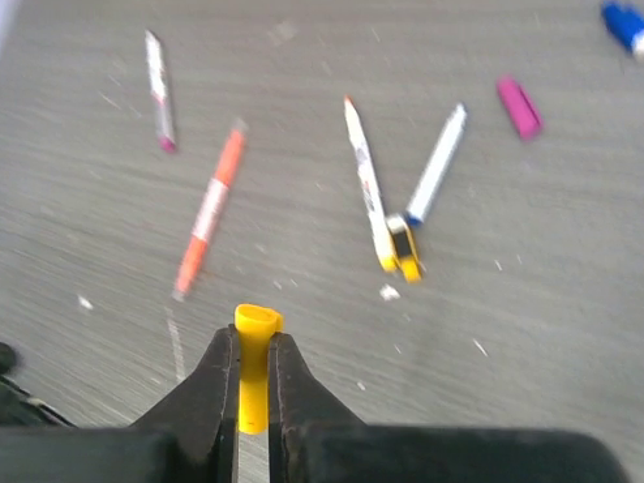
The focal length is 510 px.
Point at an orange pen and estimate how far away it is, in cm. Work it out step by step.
Pixel: (227, 165)
Edge pixels: (176, 299), (244, 121)
Size in pixels = sqrt((244 - 176)^2 + (299 - 121)^2) = 191 px
Real size ≈ 15.6 cm
Depth = focal length * real size / size in pixels = 510 * 15.6 / 191 = 41.7 cm
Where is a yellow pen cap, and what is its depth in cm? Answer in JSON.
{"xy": [257, 324], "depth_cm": 13.8}
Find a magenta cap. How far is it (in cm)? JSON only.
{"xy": [523, 112], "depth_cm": 30.9}
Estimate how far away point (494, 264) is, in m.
0.308
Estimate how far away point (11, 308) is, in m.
0.519
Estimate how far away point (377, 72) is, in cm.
37.3
